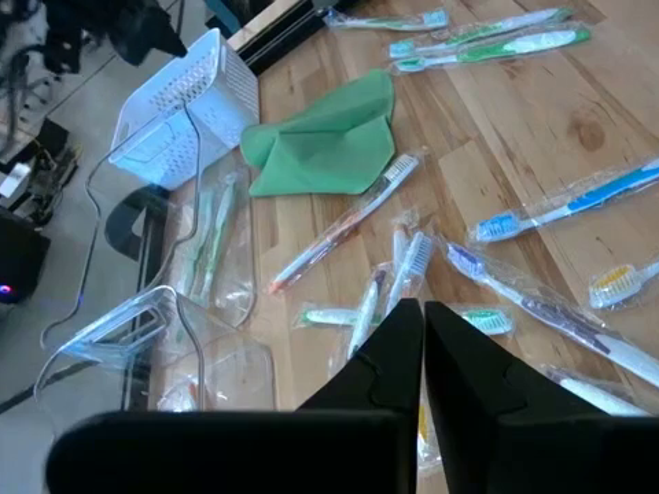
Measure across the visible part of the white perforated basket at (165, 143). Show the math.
True span ≈ 21.1 cm
Edges: (123, 168), (248, 67)
Span in pixels = √((248 - 123)² + (168 - 67)²) = 161 px
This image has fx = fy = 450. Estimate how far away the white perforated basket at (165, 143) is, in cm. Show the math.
Distance = focal length × true span / span in pixels = 450 × 21.1 / 161 = 59.0 cm
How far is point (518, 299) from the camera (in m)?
0.29
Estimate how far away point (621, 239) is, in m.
0.27
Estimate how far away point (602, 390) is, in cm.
23.7
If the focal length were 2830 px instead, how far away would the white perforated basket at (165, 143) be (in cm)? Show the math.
Distance = focal length × true span / span in pixels = 2830 × 21.1 / 161 = 370.9 cm
